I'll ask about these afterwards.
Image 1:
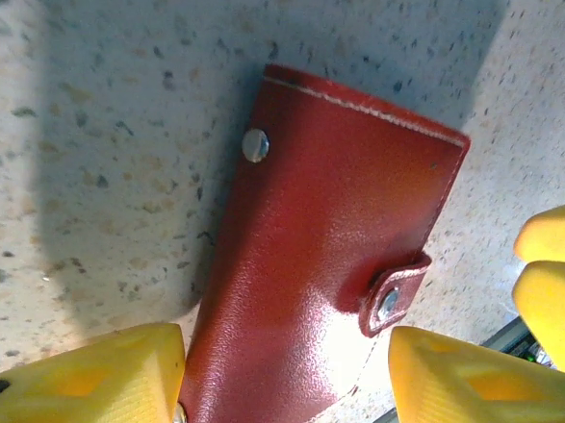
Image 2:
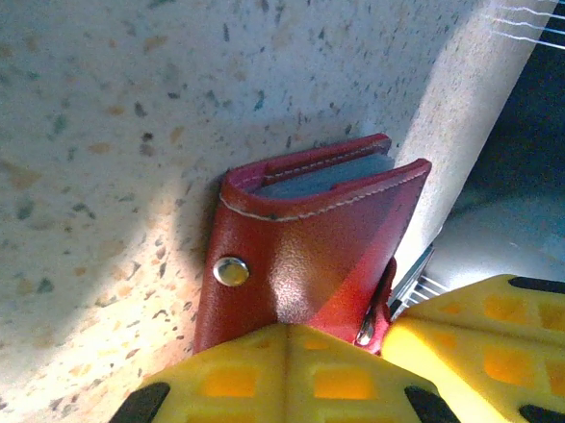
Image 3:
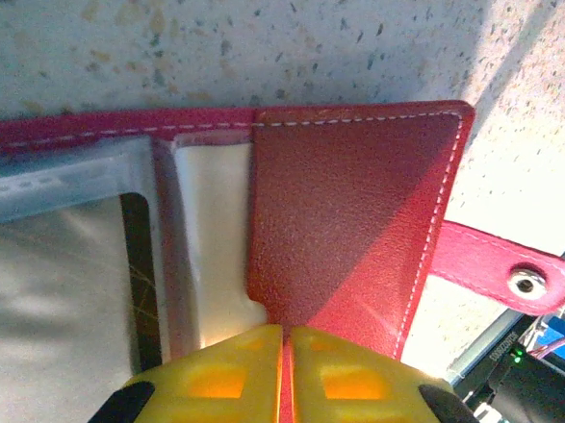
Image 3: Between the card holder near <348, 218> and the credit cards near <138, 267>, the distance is 2 in.
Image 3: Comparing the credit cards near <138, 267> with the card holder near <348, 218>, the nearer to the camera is the credit cards.
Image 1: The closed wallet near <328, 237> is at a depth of 3 in.
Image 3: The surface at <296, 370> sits 3 in from the camera.
